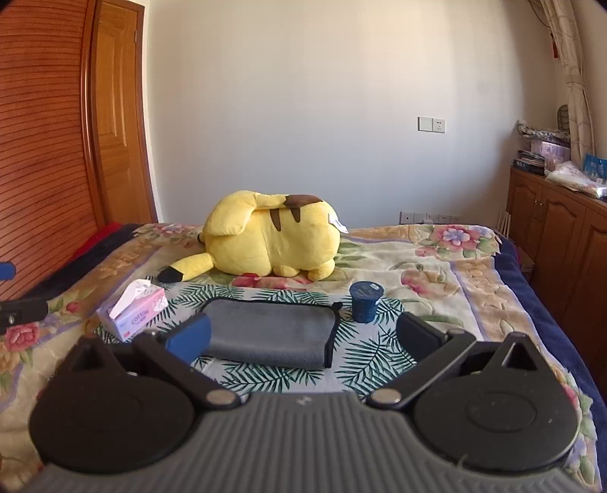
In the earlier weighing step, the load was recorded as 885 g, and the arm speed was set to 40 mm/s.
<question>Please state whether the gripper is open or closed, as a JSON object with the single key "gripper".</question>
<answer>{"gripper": "open"}</answer>
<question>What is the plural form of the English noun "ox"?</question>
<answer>Oxen.</answer>
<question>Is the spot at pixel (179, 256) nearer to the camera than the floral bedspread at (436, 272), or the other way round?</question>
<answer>The floral bedspread at (436, 272)</answer>
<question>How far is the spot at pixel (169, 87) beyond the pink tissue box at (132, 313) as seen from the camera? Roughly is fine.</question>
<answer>About 101cm</answer>
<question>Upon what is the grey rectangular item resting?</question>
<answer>The grey rectangular item is resting on a white cloth with a green leaf pattern.</answer>
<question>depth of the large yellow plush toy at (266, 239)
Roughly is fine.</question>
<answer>About 71cm</answer>
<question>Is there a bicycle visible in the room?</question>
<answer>No, there is not.</answer>
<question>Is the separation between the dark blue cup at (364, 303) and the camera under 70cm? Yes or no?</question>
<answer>Yes</answer>
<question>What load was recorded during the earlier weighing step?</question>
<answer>The load recorded during the weighing step was 885 g.</answer>
